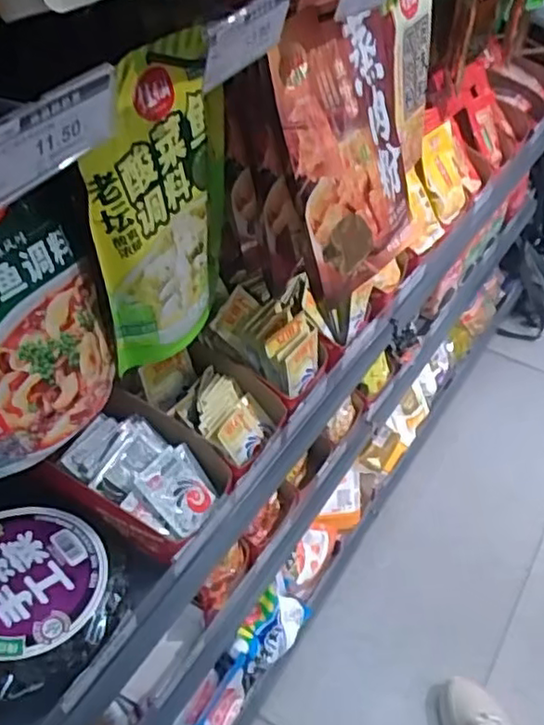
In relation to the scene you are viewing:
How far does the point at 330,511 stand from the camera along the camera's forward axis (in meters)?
1.268

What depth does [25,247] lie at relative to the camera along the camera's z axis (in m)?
0.476

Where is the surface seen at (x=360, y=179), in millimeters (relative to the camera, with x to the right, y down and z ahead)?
(90, -185, 661)

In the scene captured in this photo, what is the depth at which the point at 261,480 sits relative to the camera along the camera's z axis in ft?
2.640

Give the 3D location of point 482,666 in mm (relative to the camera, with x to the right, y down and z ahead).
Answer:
(415, 600, 1278)

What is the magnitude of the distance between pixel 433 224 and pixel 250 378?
49.3cm

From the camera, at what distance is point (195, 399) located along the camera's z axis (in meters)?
0.812

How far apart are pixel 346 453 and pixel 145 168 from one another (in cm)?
72.4

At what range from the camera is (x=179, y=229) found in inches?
23.21

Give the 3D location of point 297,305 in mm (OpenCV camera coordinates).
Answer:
(35, -78, 897)

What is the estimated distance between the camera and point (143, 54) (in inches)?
19.22

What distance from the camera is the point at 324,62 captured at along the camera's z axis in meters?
0.604

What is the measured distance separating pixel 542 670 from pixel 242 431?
0.914 meters

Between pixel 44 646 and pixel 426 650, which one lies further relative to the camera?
pixel 426 650

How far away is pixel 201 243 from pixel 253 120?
13.0cm

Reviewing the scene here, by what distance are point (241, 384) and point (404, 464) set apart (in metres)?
0.728

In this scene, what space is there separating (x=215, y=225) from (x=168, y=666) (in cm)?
60.4

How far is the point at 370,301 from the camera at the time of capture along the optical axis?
98.0 centimetres

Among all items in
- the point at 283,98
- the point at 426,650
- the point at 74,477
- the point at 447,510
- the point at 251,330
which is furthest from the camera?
the point at 447,510

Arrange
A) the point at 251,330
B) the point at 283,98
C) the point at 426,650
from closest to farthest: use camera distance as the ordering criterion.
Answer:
the point at 283,98 < the point at 251,330 < the point at 426,650

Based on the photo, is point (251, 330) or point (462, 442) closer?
point (251, 330)

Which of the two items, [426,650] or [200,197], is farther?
[426,650]

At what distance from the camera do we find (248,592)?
0.983 meters
